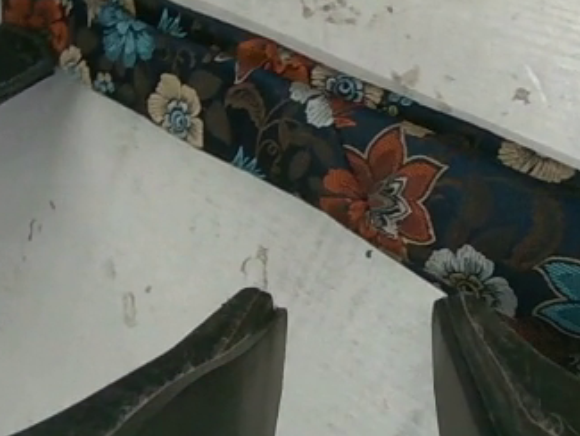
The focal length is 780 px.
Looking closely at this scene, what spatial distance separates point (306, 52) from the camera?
0.223 metres

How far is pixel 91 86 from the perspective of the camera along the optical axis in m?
0.268

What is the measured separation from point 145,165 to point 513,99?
0.132 m

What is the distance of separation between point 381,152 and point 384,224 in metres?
0.018

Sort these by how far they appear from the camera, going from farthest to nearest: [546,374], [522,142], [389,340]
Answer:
[389,340], [522,142], [546,374]

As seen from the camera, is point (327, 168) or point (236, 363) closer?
point (236, 363)

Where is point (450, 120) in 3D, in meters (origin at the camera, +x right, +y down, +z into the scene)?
(0.040, -0.024, 0.190)

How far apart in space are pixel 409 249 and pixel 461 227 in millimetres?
16

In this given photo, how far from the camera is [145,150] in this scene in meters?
0.266

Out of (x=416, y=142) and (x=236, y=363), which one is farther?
(x=416, y=142)

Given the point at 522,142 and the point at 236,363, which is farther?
the point at 522,142

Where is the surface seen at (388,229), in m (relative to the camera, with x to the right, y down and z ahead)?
(0.024, 0.003, 0.189)

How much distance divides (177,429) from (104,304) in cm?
20.4

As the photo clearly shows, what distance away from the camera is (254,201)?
23.5 centimetres

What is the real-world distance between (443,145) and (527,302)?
0.042 m

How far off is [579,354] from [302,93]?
0.319 ft

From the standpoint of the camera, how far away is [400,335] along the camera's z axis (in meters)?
0.203

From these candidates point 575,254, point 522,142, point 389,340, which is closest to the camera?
point 575,254

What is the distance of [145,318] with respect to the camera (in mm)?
266

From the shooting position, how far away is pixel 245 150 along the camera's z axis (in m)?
0.221

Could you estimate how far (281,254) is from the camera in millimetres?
229

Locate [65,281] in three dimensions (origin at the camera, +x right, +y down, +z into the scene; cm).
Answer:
(-8.2, 2.3, 29.4)

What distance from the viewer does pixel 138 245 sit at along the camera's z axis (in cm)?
26.9
